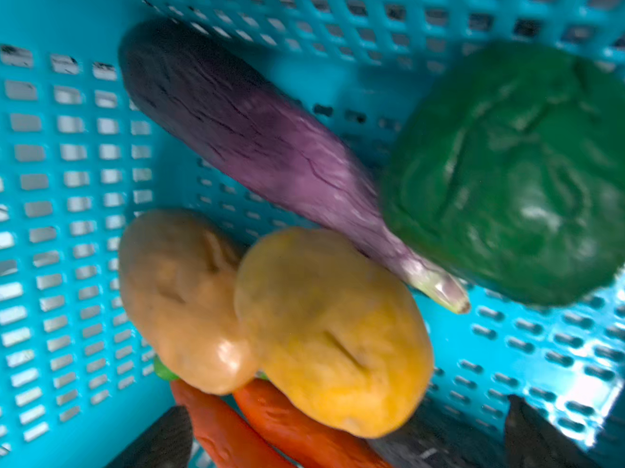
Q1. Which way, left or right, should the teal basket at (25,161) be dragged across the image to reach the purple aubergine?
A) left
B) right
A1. B

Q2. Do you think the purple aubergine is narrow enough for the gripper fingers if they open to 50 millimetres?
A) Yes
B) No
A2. A

